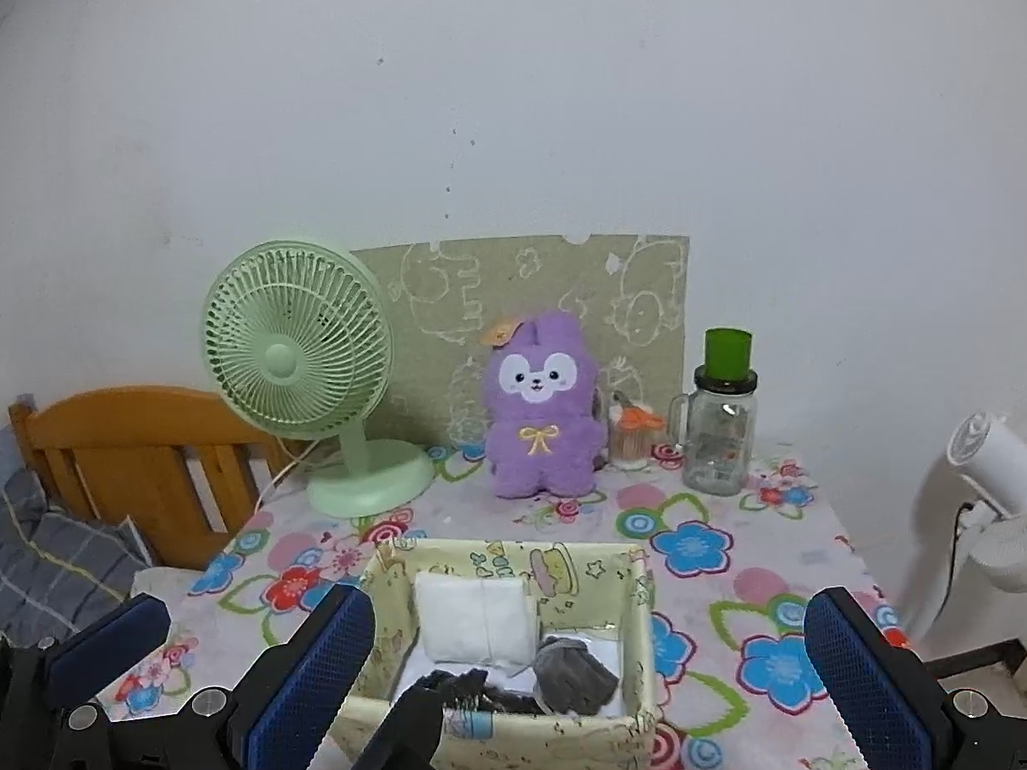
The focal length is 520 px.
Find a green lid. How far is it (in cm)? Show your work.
Position in the image: (726, 346)
Endpoints: (726, 381), (729, 328)
Size in pixels = √((729 − 726)² + (381 − 328)²) = 53 px
True size ≈ 5.8 cm
Depth = focal length × true size / size in pixels = 520 × 5.8 / 53 = 56.9 cm
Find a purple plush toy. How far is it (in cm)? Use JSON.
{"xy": [542, 440], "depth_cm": 58.5}
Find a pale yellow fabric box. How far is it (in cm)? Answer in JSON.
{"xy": [594, 586], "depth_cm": 37.7}
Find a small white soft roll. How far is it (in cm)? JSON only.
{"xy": [472, 620], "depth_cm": 36.0}
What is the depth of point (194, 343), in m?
0.657
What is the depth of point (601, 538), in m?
0.538
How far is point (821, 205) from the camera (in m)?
0.585
